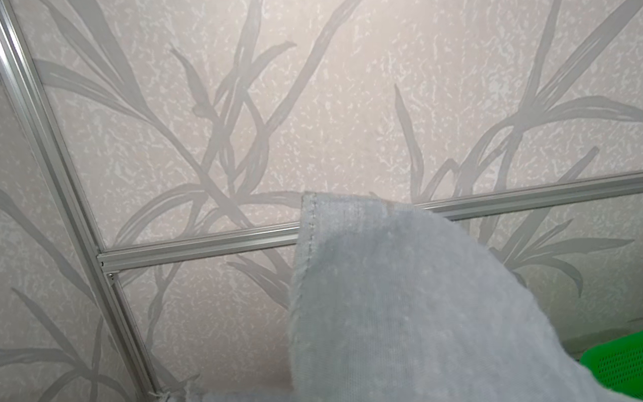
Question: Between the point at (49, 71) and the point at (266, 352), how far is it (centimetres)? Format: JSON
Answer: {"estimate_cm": 60.1}

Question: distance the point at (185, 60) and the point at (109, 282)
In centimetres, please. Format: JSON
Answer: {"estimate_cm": 38.7}

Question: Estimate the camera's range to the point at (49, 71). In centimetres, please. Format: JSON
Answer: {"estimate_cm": 52.5}

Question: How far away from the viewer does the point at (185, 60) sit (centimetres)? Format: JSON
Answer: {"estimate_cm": 54.2}

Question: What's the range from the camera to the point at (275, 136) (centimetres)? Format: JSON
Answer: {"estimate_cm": 58.9}

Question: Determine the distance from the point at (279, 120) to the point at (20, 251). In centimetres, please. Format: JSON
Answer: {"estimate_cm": 41.9}

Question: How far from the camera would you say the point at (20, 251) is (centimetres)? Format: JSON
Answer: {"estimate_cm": 46.6}

